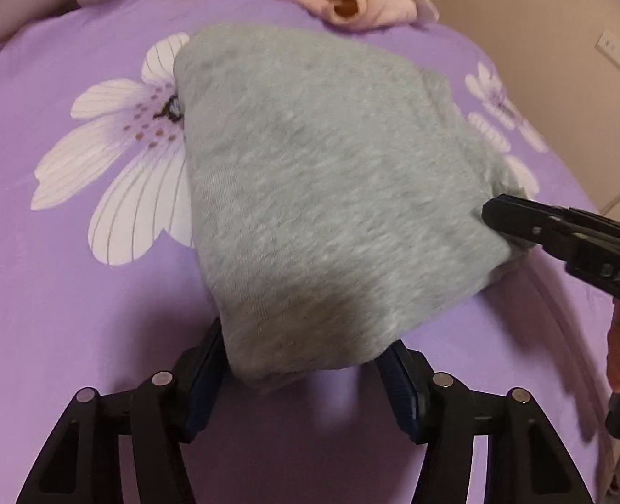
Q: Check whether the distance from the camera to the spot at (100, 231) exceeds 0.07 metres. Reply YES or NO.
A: YES.
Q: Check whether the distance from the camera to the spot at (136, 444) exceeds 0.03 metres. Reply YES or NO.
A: YES.
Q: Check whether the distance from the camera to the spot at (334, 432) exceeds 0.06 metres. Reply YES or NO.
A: YES.
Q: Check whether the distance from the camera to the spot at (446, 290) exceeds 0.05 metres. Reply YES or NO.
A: YES.
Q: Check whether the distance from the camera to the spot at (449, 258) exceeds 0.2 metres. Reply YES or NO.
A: NO.
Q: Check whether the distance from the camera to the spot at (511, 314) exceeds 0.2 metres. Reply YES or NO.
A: NO.
